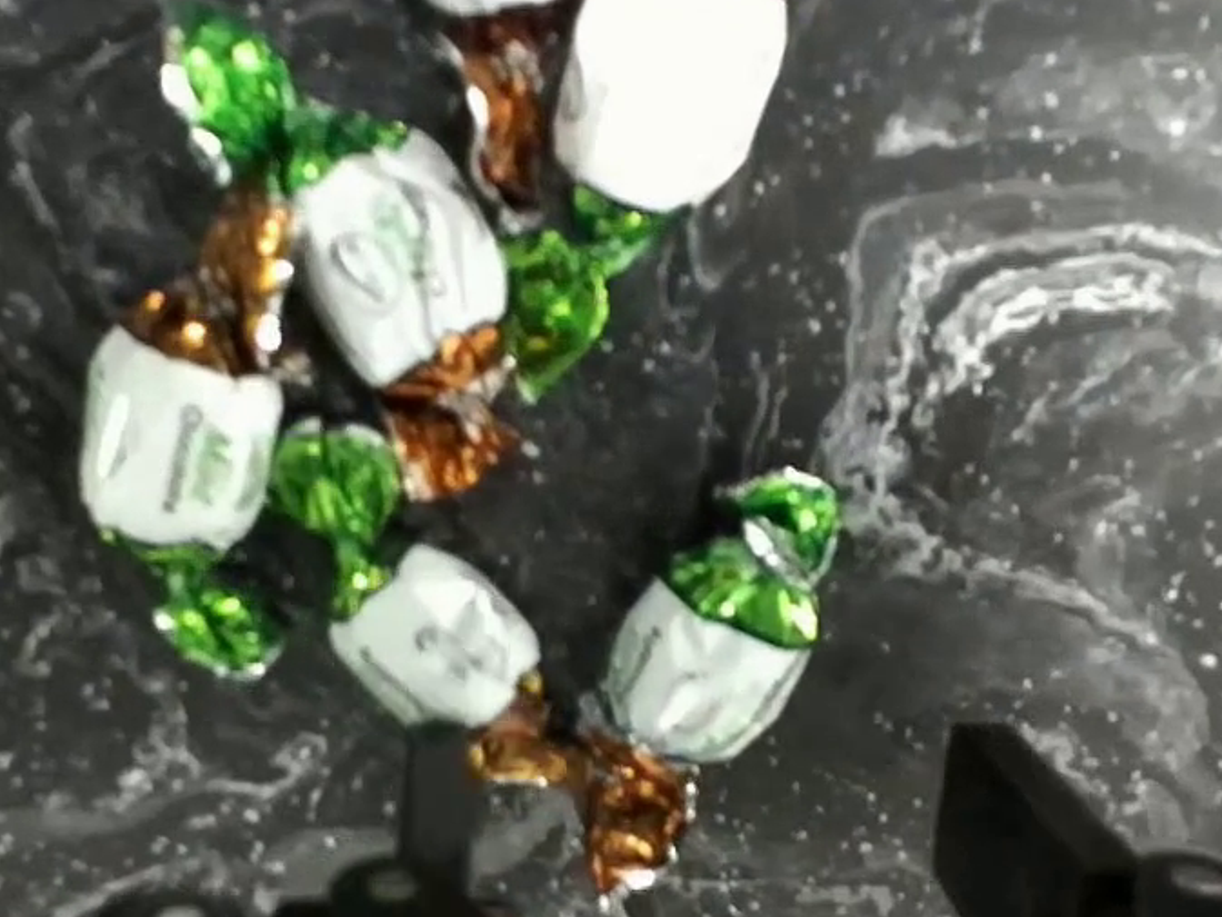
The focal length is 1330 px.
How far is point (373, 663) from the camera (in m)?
0.161
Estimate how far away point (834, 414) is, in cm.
15.7
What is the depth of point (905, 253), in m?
0.149
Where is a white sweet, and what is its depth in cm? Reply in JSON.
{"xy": [672, 64], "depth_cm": 12.6}
